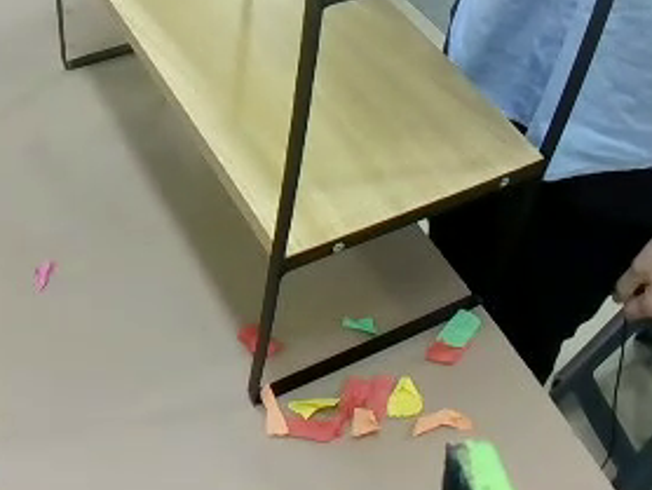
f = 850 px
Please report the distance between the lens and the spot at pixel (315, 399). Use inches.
22.5 inches, roughly.

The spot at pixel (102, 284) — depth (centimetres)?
About 62.6 centimetres from the camera.

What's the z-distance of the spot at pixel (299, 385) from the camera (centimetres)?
Its depth is about 57.8 centimetres.

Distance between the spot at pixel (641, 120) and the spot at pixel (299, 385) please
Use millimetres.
Somewhere around 334 millimetres.

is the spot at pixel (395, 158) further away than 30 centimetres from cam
Yes.

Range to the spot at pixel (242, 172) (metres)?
Estimated at 0.480 metres.

